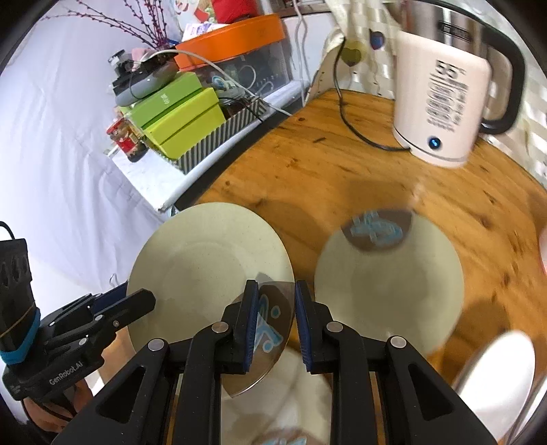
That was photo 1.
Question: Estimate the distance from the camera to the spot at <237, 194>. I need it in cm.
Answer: approximately 28.9 cm

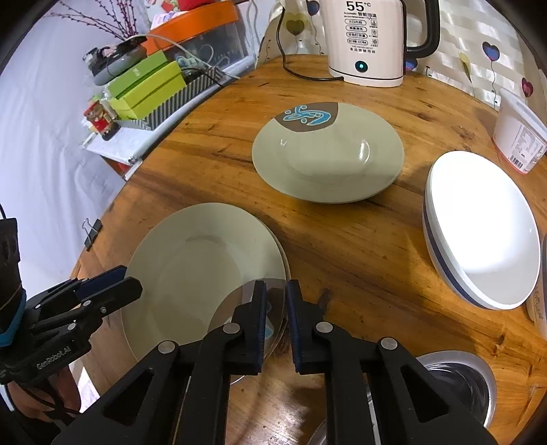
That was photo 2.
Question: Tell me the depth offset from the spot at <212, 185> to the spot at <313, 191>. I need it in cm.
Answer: approximately -5.0 cm

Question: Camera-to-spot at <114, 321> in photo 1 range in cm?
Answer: approximately 10.6 cm

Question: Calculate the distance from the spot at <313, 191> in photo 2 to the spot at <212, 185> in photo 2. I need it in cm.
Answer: approximately 11.1 cm

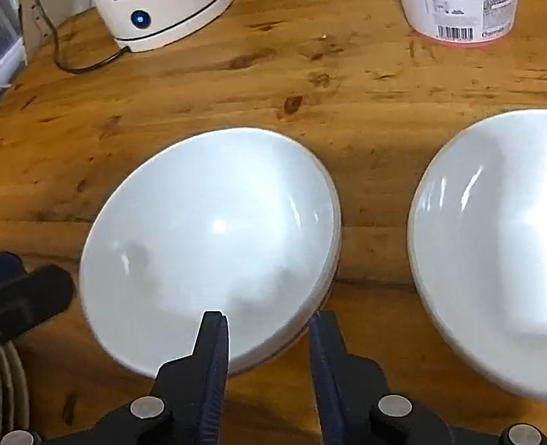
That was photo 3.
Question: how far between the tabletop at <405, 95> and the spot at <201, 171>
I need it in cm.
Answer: approximately 14.5 cm

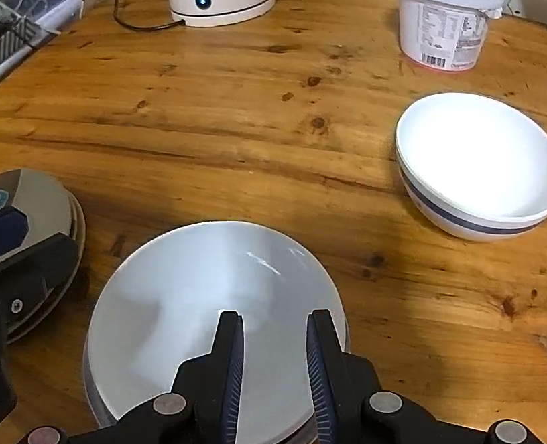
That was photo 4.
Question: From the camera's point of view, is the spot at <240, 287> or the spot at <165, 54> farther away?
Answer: the spot at <165, 54>

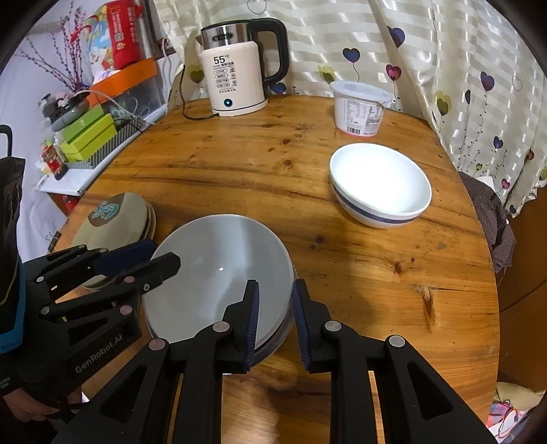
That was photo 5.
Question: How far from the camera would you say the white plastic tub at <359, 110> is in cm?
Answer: approximately 29.1 cm

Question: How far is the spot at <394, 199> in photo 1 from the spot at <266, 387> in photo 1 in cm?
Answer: approximately 24.2 cm

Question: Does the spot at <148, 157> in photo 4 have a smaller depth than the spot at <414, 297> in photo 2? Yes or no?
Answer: no

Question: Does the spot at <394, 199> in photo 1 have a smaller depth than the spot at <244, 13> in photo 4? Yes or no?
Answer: yes

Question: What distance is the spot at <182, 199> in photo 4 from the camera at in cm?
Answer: approximately 29.6 cm

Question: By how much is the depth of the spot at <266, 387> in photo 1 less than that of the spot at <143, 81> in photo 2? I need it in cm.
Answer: 14.8 cm

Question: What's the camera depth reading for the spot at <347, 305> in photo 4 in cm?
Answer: approximately 23.4 cm

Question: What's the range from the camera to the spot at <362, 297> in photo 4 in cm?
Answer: approximately 23.7 cm

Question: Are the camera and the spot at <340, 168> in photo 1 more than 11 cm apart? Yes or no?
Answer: yes

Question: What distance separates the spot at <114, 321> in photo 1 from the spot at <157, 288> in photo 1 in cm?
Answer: approximately 5.2 cm

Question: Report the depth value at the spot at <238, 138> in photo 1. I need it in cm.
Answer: approximately 39.6 cm

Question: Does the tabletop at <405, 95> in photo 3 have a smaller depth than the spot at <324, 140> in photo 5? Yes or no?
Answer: yes

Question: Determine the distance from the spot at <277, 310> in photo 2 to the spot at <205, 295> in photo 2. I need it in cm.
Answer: approximately 5.9 cm

